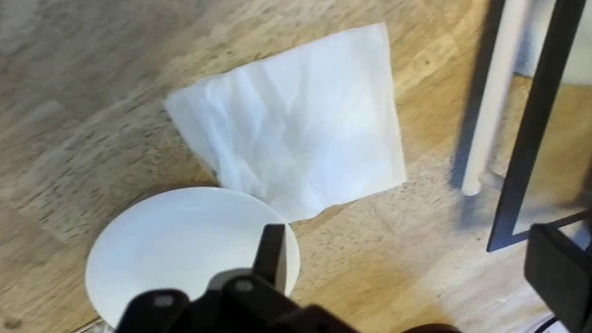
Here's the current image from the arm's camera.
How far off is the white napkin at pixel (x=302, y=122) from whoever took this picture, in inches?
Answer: Somewhere near 13.5 in.
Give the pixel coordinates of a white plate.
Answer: (x=174, y=245)
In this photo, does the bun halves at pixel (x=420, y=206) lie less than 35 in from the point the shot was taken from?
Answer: I don't see any bun halves in this image.
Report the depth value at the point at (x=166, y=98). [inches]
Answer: 12.6 in, roughly.
